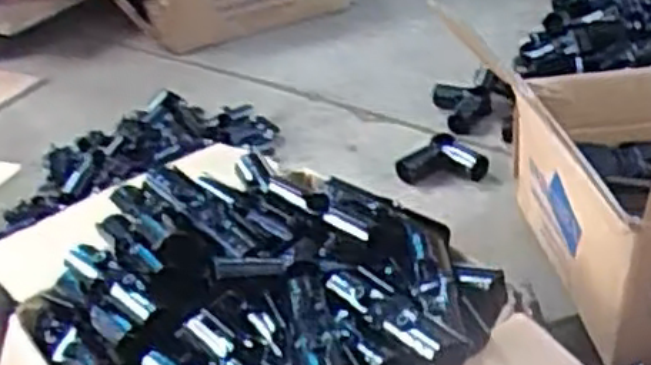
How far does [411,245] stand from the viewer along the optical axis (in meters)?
0.739

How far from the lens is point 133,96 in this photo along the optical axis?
5.097ft

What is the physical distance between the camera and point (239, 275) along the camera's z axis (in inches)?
28.45

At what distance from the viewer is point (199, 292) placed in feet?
2.396

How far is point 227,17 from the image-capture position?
159.2 cm

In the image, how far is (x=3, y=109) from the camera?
1554 mm

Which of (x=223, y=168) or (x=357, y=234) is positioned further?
(x=223, y=168)

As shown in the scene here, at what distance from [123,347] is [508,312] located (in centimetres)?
28.9

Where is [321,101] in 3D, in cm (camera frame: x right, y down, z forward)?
(-0.4, -11.6, 135.5)

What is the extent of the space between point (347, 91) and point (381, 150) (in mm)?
184

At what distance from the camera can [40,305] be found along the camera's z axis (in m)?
0.811

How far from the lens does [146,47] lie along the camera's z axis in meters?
1.616

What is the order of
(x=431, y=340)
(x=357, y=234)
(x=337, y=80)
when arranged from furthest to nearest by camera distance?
(x=337, y=80) > (x=357, y=234) > (x=431, y=340)

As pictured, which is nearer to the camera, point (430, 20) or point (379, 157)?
point (379, 157)

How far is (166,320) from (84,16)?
1.166m

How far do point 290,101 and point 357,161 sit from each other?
0.711 ft

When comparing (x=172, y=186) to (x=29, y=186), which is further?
(x=29, y=186)

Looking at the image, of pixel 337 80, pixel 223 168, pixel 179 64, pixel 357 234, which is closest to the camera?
pixel 357 234

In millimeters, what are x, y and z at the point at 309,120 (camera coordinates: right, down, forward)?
(-22, -86, 1310)

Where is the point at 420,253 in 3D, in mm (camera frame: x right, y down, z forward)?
(75, 56, 739)

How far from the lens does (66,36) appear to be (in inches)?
67.78

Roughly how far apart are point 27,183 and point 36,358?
50.2 centimetres
